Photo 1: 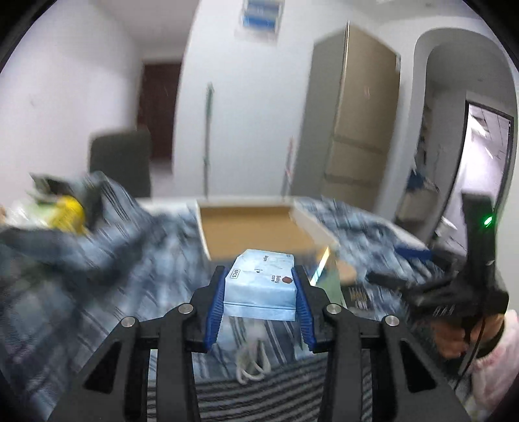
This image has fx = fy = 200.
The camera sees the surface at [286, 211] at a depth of 50.8 cm.
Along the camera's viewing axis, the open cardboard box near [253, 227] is 43.5 cm out.
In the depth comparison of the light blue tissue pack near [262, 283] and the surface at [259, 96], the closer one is the light blue tissue pack near [262, 283].
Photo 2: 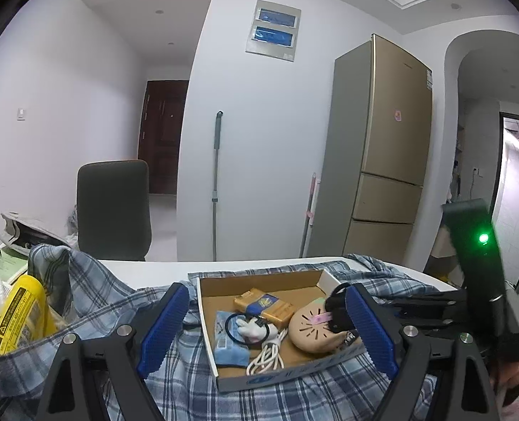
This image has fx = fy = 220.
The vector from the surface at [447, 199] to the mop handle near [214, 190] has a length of 183.0 cm.
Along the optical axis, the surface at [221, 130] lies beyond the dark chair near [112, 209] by 47.4 cm.
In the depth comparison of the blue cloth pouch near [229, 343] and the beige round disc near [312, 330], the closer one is the blue cloth pouch.
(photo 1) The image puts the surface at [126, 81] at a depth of 216.4 cm.
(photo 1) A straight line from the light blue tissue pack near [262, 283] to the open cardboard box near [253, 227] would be 32.9 cm long.
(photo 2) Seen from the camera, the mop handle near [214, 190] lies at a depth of 137.3 cm.
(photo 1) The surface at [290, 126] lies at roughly 144.5 cm from the camera.
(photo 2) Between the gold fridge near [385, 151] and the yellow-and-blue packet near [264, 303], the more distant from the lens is the gold fridge.
